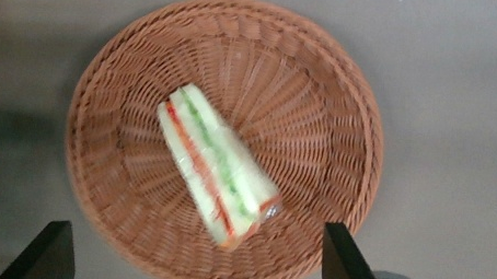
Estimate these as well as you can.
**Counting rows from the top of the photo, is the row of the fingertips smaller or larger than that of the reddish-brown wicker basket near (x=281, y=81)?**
larger

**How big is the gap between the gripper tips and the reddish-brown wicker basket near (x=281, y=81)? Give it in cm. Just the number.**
26

